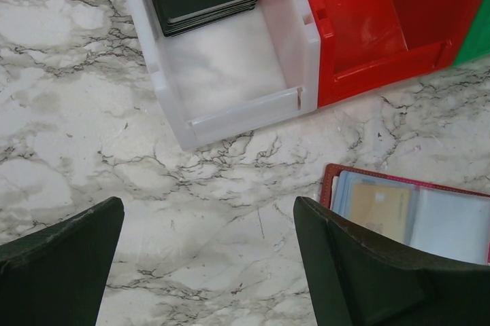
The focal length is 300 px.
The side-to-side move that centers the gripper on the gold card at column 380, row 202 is 152 mm to the right.
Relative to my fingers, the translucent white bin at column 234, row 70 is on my right.
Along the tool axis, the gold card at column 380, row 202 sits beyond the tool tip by 66 mm.
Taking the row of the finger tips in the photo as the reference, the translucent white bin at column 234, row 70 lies above it.
